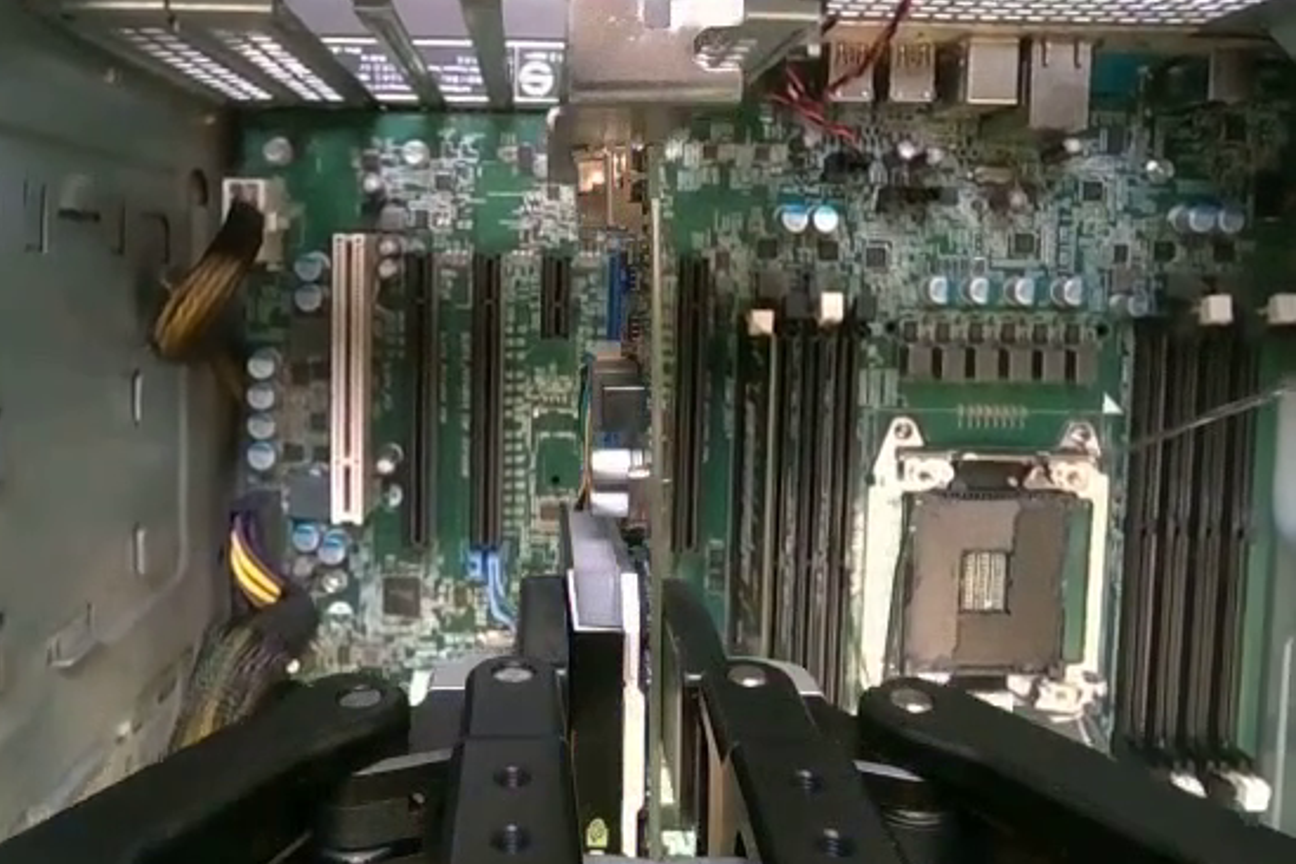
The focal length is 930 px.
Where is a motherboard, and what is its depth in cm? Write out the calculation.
Pixel: (947, 331)
Edge pixels: (249, 406), (1235, 406)
Size in pixels = 1235 - 249 = 986 px
Actual size ≈ 30.1 cm
Distance from the camera = focal length × actual size / size in pixels = 930 × 30.1 / 986 = 28.4 cm
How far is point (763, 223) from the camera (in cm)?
28.3
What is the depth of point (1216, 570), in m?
0.29
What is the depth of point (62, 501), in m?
0.19
